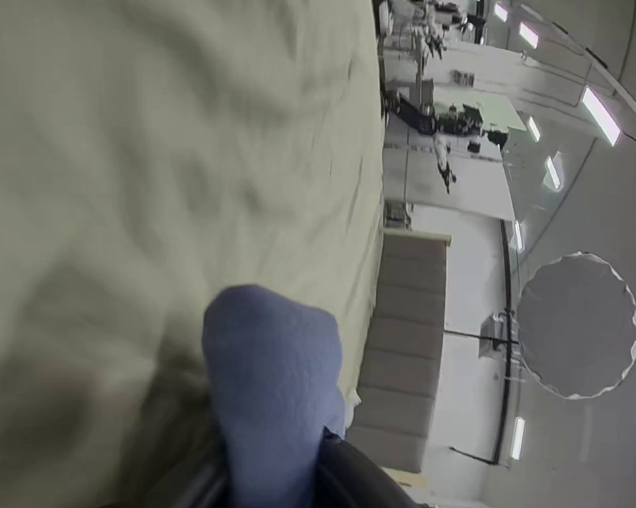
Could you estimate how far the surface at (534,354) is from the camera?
Estimated at 132.0 cm.

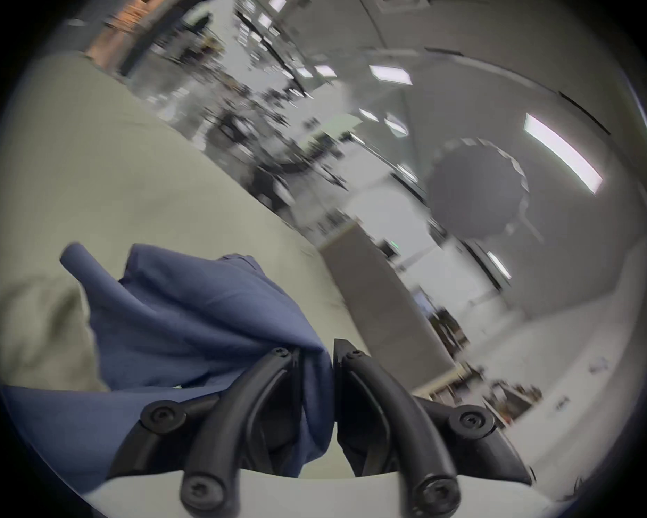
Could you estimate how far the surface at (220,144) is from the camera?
Estimated at 240.3 cm.

